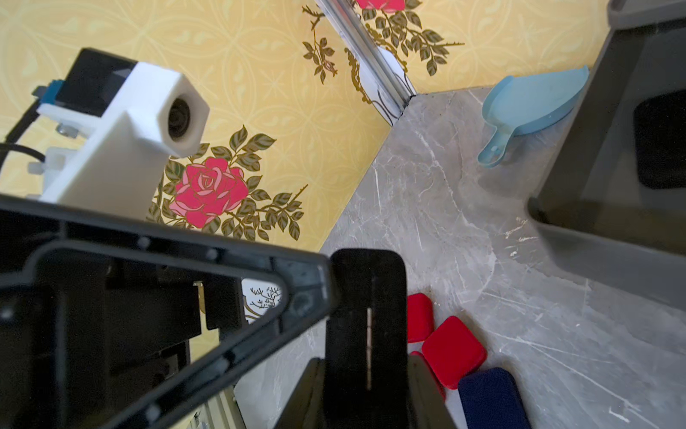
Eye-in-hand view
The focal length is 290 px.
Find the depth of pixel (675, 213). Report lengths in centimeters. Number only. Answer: 15
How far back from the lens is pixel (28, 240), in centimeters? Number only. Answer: 7
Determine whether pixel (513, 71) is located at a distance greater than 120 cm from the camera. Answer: no
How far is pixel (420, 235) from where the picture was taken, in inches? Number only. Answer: 18
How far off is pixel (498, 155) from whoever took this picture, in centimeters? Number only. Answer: 40
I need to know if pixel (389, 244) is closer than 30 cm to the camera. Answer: no
